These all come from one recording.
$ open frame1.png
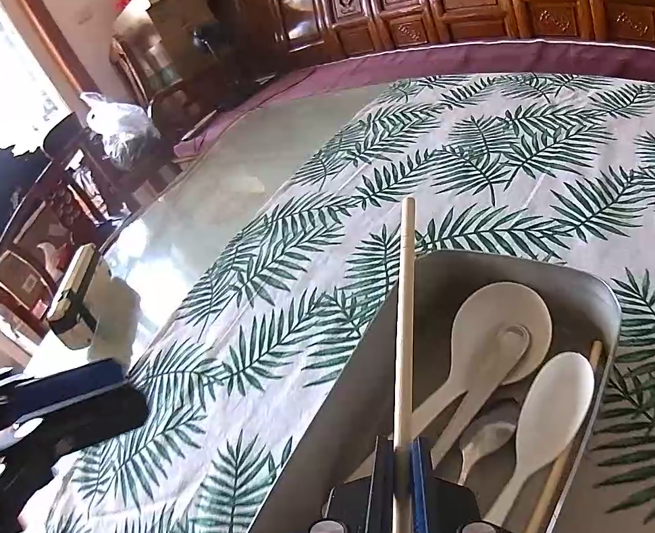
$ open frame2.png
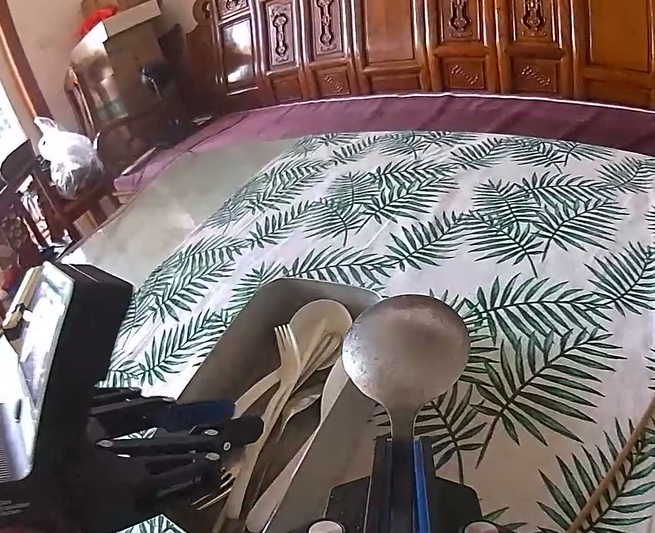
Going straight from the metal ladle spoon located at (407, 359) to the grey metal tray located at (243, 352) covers 22.3 cm.
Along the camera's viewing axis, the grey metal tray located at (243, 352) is 33.4 cm out.
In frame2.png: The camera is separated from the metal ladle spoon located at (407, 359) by 13.7 cm.
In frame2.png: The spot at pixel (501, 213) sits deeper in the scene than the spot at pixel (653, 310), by 15.7 cm.
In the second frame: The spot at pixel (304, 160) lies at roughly 70.0 cm from the camera.
